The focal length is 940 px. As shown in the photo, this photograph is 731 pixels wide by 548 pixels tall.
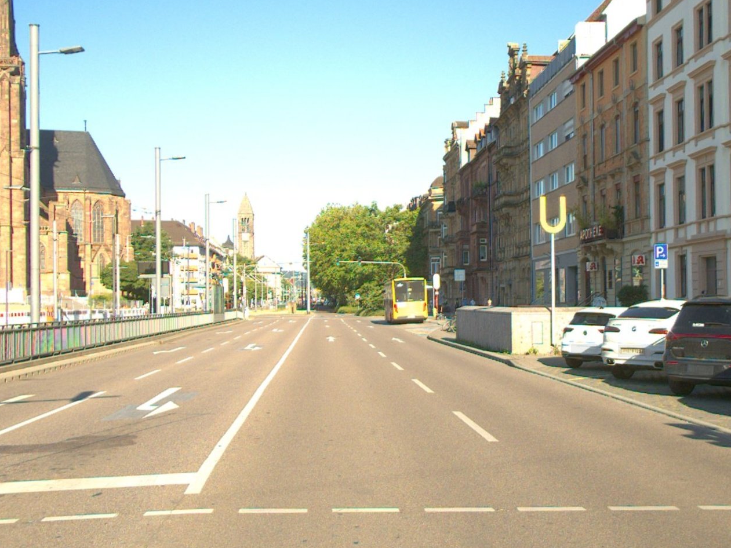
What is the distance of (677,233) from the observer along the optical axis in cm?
4365

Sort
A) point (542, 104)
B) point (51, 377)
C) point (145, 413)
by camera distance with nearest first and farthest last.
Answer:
point (145, 413) → point (51, 377) → point (542, 104)

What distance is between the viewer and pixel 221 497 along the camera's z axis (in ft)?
24.4

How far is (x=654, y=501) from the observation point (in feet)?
23.6

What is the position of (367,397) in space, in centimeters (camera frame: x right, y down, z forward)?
(4, 194, 1545)

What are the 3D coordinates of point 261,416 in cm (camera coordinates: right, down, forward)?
(-139, 183, 1268)

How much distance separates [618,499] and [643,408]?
22.8 ft

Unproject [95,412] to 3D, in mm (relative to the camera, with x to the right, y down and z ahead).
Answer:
(-4056, 1988, 14275)

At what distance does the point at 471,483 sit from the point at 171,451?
3554 mm

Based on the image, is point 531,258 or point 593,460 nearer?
point 593,460

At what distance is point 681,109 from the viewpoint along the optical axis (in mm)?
43645

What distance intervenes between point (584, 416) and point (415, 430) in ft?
9.12

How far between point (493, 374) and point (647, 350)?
3809 mm

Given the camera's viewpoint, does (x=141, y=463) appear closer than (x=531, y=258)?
Yes

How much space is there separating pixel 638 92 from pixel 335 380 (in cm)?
3491

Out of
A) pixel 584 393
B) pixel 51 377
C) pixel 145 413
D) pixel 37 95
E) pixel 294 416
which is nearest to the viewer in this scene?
pixel 294 416

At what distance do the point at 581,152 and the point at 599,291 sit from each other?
9056mm

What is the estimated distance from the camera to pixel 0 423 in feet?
43.5

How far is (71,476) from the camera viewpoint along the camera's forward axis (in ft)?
28.3

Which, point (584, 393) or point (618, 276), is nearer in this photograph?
point (584, 393)

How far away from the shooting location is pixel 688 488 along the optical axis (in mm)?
7723

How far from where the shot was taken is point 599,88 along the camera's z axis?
55.7 metres

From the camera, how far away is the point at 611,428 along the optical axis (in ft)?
37.9
